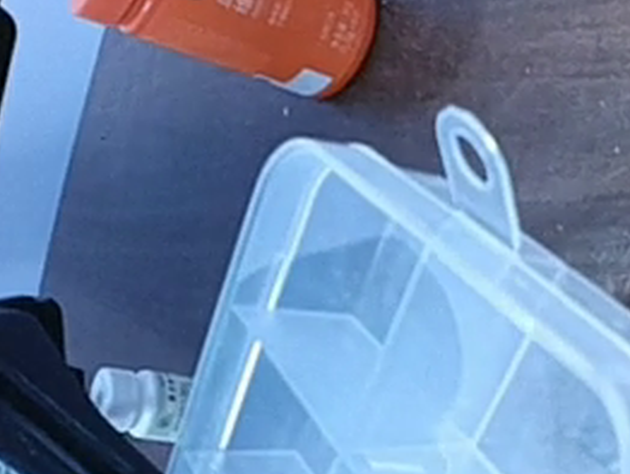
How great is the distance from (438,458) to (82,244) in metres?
0.53

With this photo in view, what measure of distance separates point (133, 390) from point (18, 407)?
17.7 cm

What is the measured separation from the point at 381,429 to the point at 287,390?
0.02 m

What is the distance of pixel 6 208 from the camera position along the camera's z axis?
67.2cm

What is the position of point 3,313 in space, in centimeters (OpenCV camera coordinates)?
(-7.1, 1.7, 17.6)

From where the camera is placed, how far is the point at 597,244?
0.648 ft

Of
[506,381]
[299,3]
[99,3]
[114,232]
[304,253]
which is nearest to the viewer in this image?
[506,381]

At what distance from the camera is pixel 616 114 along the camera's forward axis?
20.2 centimetres

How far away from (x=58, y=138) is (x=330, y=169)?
2.134ft

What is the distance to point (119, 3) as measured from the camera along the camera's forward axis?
0.27 m

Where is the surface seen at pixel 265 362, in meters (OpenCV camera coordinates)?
(-0.006, 0.016, 0.102)

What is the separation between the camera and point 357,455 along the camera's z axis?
0.09 m

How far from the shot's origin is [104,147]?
0.58 metres

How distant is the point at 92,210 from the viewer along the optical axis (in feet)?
1.87

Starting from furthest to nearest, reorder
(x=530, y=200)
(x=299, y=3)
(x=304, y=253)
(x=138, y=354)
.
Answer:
(x=138, y=354) > (x=299, y=3) > (x=530, y=200) > (x=304, y=253)

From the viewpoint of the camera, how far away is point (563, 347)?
0.06 m

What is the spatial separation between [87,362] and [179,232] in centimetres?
13.8

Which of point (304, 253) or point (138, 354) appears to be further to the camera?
point (138, 354)

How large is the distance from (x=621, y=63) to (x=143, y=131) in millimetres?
362

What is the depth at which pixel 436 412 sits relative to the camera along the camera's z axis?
0.08m

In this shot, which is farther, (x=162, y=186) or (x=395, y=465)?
(x=162, y=186)

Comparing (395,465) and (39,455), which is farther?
(39,455)

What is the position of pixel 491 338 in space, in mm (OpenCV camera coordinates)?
(16, 9, 72)
